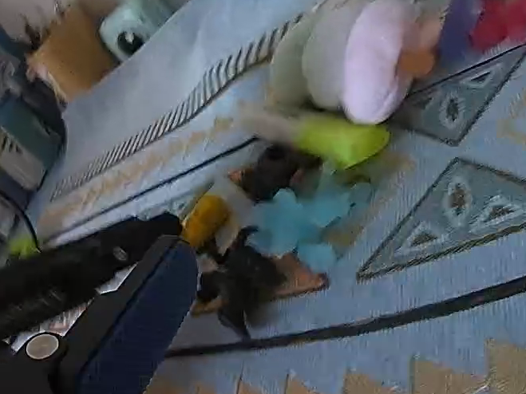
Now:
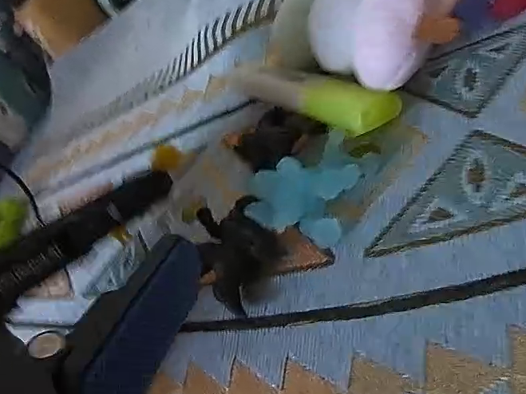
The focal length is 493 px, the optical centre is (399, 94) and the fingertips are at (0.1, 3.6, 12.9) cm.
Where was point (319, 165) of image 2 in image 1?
[314, 196]
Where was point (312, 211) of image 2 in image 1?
[308, 239]
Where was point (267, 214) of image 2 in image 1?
[266, 242]
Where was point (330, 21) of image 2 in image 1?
[322, 59]
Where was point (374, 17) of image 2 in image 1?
[360, 54]
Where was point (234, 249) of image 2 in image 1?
[237, 276]
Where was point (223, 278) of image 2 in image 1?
[228, 305]
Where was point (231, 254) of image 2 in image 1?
[235, 281]
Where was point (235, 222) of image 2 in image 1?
[238, 251]
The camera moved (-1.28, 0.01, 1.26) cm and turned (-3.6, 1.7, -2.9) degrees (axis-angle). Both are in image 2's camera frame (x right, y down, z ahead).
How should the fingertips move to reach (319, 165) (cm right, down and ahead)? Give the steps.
Same point in image 1: (314, 196)
Lens distortion: too large to triangulate
Depth: about 19.8 cm
Right of the camera = (x - centre x) * depth / focal length = (319 - 399) * 19.8 / 493 = -3.2 cm
Down from the camera = (y - centre y) * depth / focal length = (165 - 94) * 19.8 / 493 = 2.9 cm
From the fingertips = (right, down, depth) - fingertips = (-3.2, 2.9, 19.8) - (0.1, 3.6, 12.9) = (-3.3, -0.7, 6.9) cm
If I closed now, would that point be between the fingertips? no
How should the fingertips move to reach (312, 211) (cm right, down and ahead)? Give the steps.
Same point in image 1: (308, 239)
Lens distortion: too large to triangulate
Depth: about 18.5 cm
Right of the camera: about -3.4 cm
Down from the camera: about 4.6 cm
From the fingertips = (right, down, depth) - fingertips = (-3.4, 4.6, 18.5) - (0.1, 3.6, 12.9) = (-3.5, 1.0, 5.6) cm
If I closed now, would that point be between the fingertips? no
